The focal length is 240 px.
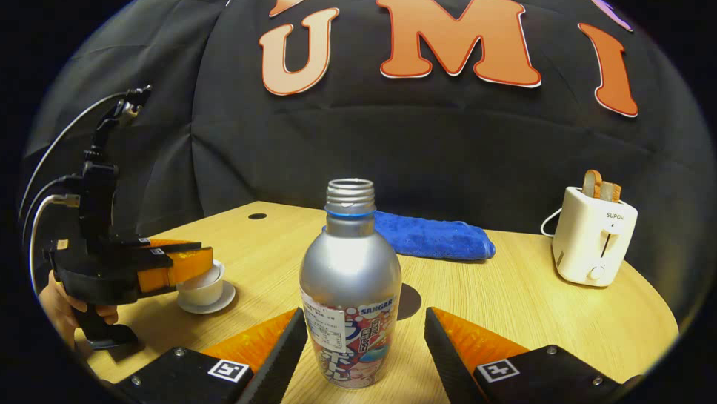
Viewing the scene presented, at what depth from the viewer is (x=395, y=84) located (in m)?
0.447

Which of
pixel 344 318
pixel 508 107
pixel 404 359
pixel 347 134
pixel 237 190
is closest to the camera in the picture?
pixel 344 318

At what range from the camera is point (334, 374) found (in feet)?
0.447

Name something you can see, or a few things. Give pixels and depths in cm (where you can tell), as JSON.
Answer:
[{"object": "bottle", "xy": [349, 286], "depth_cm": 10.8}, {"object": "cup", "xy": [204, 290], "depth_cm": 21.5}, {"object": "toaster", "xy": [592, 245]}]

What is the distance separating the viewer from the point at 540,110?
34.1cm

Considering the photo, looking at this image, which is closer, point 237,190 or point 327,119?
point 327,119

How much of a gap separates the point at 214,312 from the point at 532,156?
622mm

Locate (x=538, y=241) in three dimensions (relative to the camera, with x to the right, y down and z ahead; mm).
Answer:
(408, 97, 419)

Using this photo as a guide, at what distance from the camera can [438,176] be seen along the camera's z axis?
0.493 meters

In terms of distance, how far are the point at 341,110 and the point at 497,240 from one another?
1.583 ft

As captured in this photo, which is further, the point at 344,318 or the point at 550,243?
the point at 550,243

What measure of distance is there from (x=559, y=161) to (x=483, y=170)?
183 millimetres

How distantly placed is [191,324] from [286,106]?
1.933 feet

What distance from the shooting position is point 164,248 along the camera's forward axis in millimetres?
197

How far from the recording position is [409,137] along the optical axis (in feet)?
1.591

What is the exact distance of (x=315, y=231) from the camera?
1.664 ft

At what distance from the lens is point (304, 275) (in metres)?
0.121

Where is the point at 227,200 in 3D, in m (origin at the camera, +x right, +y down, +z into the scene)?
(-0.476, -0.009, 0.769)
